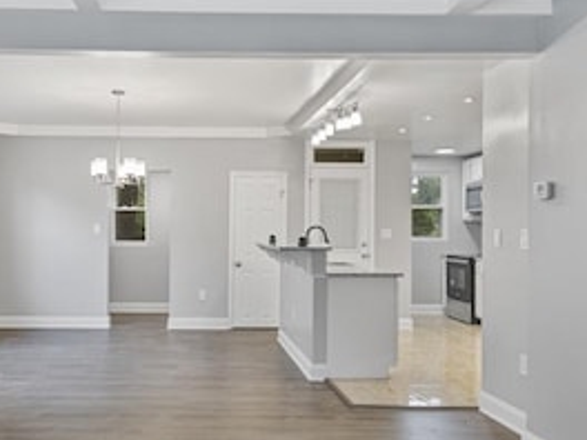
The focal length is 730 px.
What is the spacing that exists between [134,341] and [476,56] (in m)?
5.35

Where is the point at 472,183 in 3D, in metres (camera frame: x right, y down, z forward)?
(2.65, -0.56, 11.47)

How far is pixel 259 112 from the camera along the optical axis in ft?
26.9

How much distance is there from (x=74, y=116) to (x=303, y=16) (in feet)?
16.2

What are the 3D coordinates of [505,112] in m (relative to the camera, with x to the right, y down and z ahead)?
(1.45, -0.75, 5.32)

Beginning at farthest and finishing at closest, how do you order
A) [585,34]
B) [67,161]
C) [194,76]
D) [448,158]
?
1. [448,158]
2. [67,161]
3. [194,76]
4. [585,34]

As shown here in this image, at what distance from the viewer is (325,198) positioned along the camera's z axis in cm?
987

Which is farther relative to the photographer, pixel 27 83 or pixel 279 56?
pixel 27 83

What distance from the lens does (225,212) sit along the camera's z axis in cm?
953

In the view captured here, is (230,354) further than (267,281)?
No

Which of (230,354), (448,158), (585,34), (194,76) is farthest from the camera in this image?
(448,158)

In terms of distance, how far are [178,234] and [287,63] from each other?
4278 mm

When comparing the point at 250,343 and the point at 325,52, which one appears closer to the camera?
the point at 325,52

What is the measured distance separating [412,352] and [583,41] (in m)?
4.56

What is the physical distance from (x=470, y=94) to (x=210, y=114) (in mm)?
2929

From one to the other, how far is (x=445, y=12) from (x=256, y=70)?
204 cm

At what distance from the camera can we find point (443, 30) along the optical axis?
4325mm

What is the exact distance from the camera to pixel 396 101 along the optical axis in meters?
7.20

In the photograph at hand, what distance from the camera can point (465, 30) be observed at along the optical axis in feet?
14.2

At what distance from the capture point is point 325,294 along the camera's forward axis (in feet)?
20.7

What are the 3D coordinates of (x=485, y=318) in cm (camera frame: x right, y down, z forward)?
(139, 73, 561)

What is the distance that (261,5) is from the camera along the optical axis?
4151 millimetres

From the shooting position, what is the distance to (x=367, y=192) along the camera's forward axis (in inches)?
390
